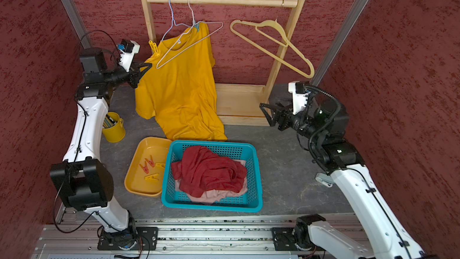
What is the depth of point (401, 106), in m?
0.72
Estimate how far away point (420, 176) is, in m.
0.66
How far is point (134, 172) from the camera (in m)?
0.89
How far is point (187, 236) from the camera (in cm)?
76.7
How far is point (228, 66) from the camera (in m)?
1.15
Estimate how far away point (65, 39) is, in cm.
89.3
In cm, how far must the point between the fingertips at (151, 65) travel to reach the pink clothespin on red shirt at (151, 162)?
42.2
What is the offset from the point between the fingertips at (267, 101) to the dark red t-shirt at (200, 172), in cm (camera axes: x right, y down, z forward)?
-21.8, 25.1, 6.8
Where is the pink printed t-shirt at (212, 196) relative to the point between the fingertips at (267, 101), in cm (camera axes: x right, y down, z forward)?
-17.0, 35.3, 10.6
